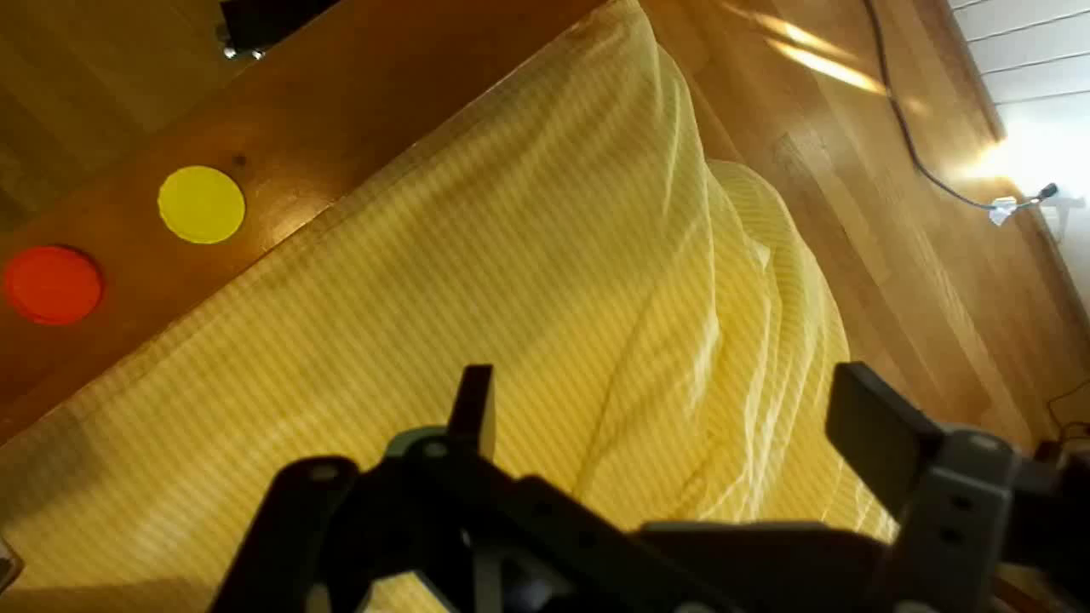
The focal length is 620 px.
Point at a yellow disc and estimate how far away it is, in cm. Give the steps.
Pixel: (202, 203)
Edges: (201, 166), (201, 243)
Size in pixels = 243 − 166 = 77 px
Real size ≈ 4.4 cm
Depth = focal length × real size ÷ size in pixels = 620 × 4.4 ÷ 77 = 35.4 cm
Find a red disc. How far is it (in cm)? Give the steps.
Pixel: (54, 286)
Edges: (53, 245), (53, 325)
Size in pixels = 325 − 245 = 80 px
Real size ≈ 4.4 cm
Depth = focal length × real size ÷ size in pixels = 620 × 4.4 ÷ 80 = 34.1 cm
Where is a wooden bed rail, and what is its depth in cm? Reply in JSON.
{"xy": [299, 145], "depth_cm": 36.8}
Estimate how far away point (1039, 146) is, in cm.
165.4
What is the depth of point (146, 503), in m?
0.37
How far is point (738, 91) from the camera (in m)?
1.48
